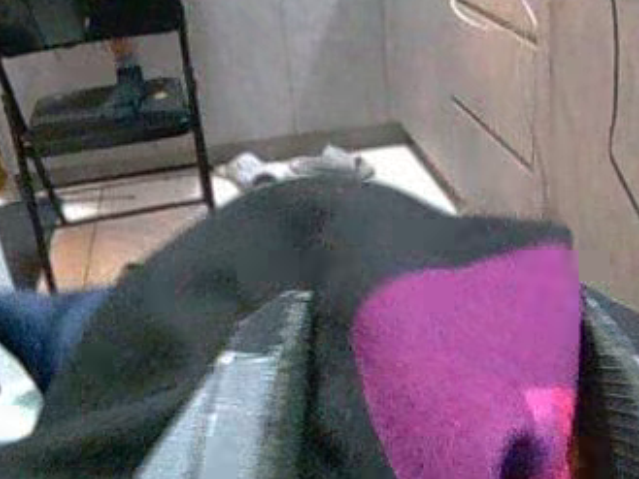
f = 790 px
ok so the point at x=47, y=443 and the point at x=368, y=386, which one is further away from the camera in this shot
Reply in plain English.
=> When the point at x=47, y=443 and the point at x=368, y=386 are compared by camera distance, the farther is the point at x=47, y=443.
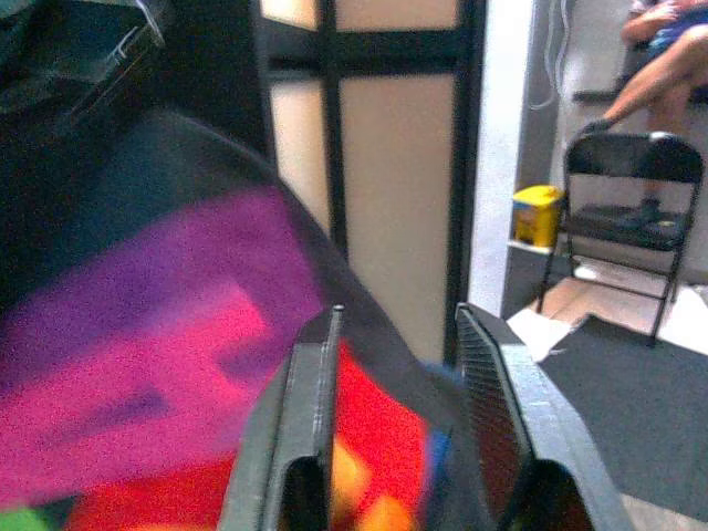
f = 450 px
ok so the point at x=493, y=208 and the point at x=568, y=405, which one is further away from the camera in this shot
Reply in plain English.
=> When the point at x=493, y=208 and the point at x=568, y=405 are compared by camera distance, the farther is the point at x=493, y=208.
